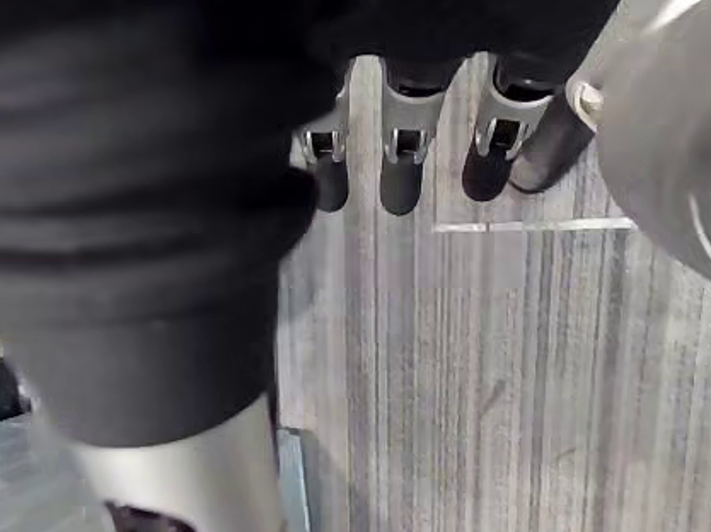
Looking through the camera, the point at (447, 389) is about 23.8 inches away.
The point at (699, 239) lies at roughly 6.4 inches from the camera.
Measured from the camera, the farther of the point at (336, 260) and the point at (254, 324) is the point at (336, 260).
Going straight from the point at (447, 389) to the point at (336, 260) covers 8.2 inches.
Weighing the point at (497, 5) against the point at (701, 156) for camera distance, the nearer is the point at (497, 5).
A straight line from the point at (701, 156) to the point at (254, 324) would be 6.0 inches long.
